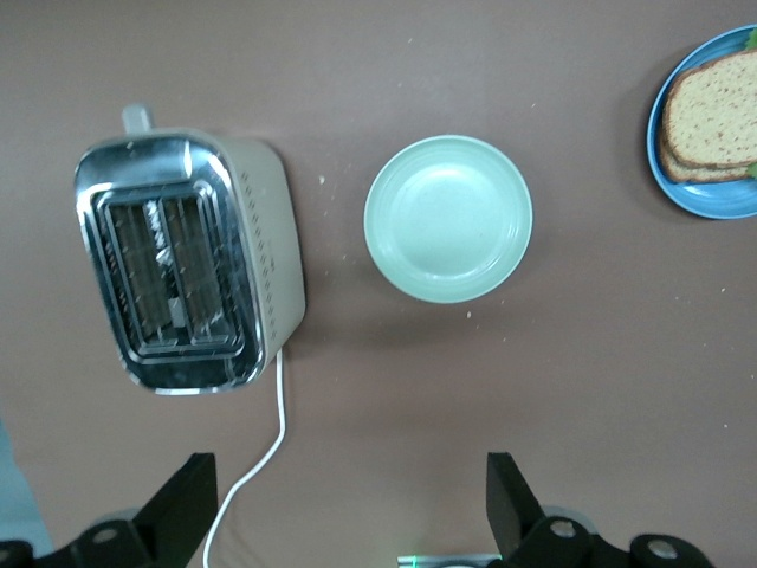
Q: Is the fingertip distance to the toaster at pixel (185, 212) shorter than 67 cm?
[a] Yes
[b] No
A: [a]
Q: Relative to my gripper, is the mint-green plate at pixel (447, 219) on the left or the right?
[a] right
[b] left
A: [a]
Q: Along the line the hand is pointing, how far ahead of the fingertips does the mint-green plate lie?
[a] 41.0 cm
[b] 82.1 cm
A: [a]
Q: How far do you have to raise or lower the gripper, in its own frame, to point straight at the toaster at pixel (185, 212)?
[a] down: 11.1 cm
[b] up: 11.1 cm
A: [b]
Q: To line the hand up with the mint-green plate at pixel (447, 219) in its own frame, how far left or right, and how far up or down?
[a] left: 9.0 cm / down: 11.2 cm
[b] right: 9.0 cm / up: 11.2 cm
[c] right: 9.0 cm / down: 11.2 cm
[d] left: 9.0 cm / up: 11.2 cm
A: [b]
